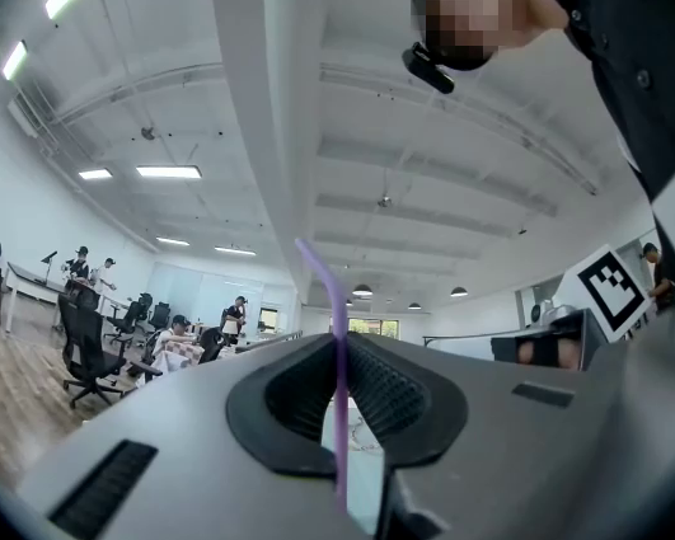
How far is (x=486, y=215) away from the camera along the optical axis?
3900 mm

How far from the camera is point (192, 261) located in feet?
17.309

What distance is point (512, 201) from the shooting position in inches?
113.71

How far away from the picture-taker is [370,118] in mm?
2017

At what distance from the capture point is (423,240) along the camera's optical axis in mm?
5385

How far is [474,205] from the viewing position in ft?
11.803

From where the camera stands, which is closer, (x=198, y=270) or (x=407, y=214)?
(x=407, y=214)

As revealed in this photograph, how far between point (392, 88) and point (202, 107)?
8.384 ft

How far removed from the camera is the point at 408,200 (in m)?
3.776

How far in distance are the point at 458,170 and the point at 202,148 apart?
14.709 feet

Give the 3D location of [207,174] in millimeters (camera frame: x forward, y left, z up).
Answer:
(3169, 2667, 1869)

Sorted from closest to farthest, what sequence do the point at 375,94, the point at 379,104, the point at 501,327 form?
the point at 375,94 < the point at 379,104 < the point at 501,327

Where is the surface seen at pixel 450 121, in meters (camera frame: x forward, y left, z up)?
(1.847, -1.512, 1.930)

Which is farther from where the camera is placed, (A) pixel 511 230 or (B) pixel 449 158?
(A) pixel 511 230

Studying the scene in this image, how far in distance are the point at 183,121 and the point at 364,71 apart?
108.79 inches

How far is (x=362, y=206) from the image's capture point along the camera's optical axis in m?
4.030

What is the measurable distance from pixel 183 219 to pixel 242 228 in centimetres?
194.2

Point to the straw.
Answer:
(341, 409)
